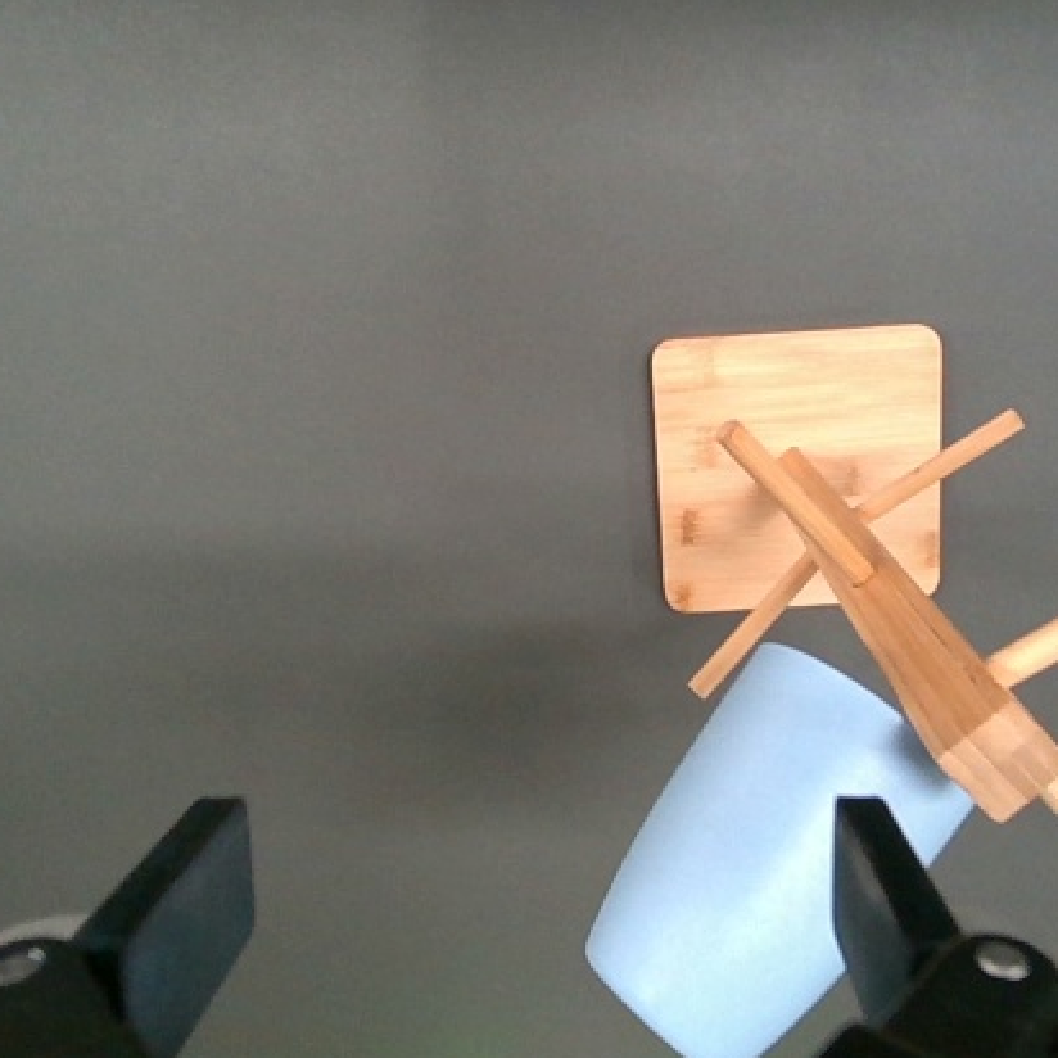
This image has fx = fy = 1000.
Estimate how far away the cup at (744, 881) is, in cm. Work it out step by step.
Physical size ≈ 10.9 cm
Edges: (637, 1018), (886, 704)
Size in pixels = sqrt((886 - 637)^2 + (1018 - 704)^2) = 401 px
Depth = focal length * physical size / size in pixels = 1000 * 10.9 / 401 = 27.2 cm
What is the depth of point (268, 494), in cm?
59.1
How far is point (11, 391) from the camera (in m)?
0.582
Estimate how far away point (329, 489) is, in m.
0.590
